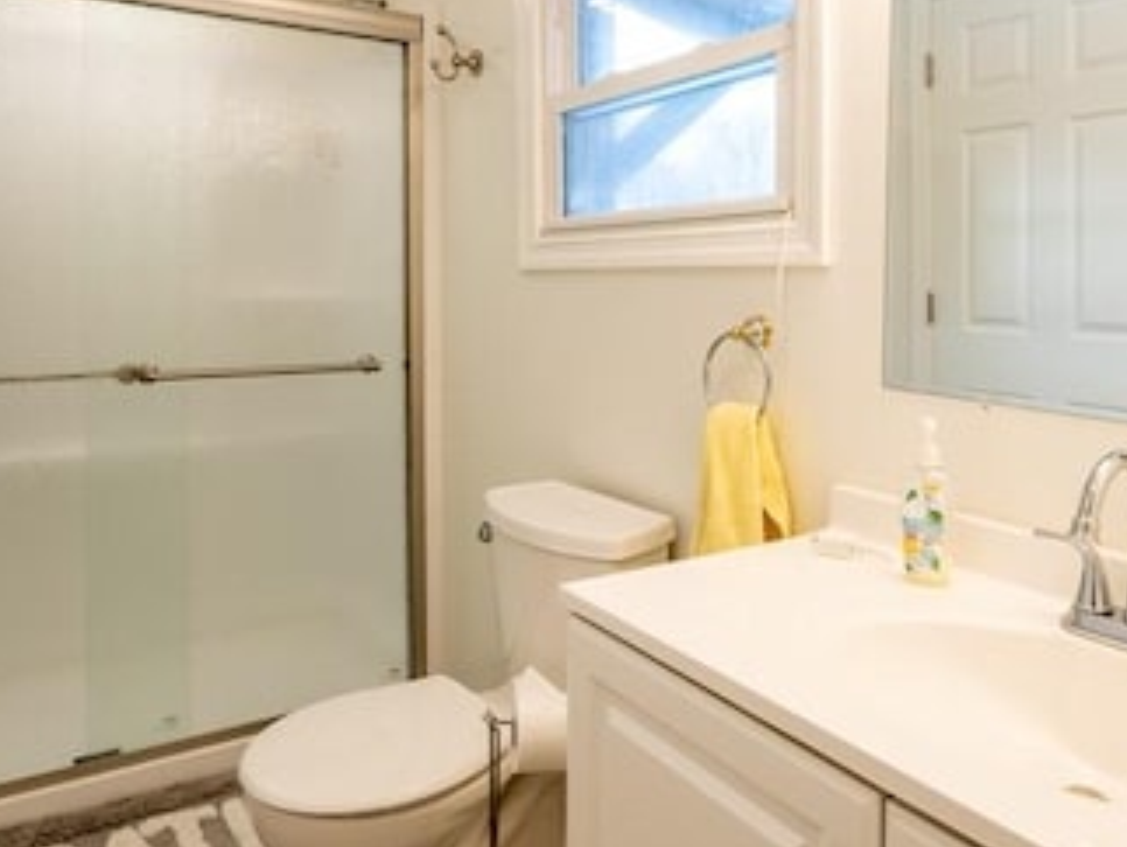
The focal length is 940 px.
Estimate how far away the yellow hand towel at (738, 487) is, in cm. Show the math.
Edge pixels: (739, 401), (739, 548)
Physical size ≈ 21.9 cm
Size in pixels = 548 − 401 = 147 px
Depth = focal length × physical size / size in pixels = 940 × 21.9 / 147 = 140.0 cm
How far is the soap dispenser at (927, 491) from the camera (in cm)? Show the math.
Edge pixels: (924, 418), (924, 584)
Physical size ≈ 20.1 cm
Size in pixels = 584 − 418 = 166 px
Depth = focal length × physical size / size in pixels = 940 × 20.1 / 166 = 113.8 cm
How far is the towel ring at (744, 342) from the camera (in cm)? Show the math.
Edge pixels: (757, 313), (757, 413)
Physical size ≈ 15.7 cm
Size in pixels = 413 − 313 = 100 px
Depth = focal length × physical size / size in pixels = 940 × 15.7 / 100 = 147.6 cm
